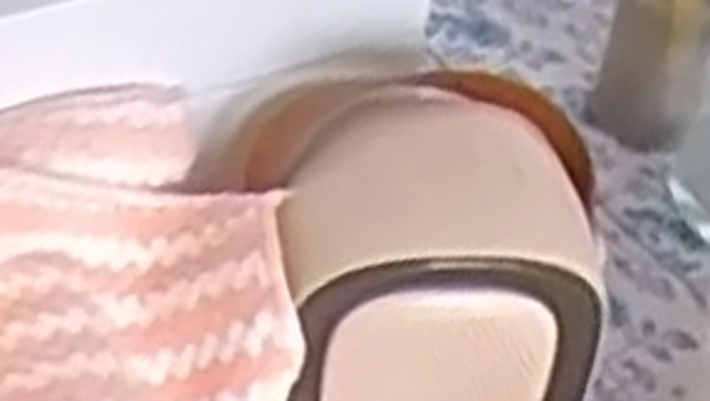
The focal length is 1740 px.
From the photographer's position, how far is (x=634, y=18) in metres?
0.651

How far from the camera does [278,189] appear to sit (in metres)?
0.484

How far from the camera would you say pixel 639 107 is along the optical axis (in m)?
0.668

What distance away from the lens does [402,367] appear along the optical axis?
48.6 cm

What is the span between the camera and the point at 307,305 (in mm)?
464

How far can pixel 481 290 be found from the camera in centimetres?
47.6

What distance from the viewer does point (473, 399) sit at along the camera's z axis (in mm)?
495

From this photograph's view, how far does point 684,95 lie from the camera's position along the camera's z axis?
0.654m

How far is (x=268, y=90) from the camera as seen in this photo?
524 mm

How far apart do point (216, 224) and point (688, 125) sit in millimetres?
238

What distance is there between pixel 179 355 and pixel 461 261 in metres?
0.081

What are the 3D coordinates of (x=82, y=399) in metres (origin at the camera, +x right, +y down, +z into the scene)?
(-0.066, 0.049, 0.421)

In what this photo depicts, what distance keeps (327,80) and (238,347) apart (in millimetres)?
96

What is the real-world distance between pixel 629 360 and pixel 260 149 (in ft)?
0.541

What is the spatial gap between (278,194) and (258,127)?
0.031 m

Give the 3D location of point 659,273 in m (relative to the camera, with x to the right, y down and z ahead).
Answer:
(0.107, 0.026, 0.628)

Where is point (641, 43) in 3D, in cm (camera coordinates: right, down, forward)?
(10.5, -5.8, 65.3)

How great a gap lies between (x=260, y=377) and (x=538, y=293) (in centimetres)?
7.9
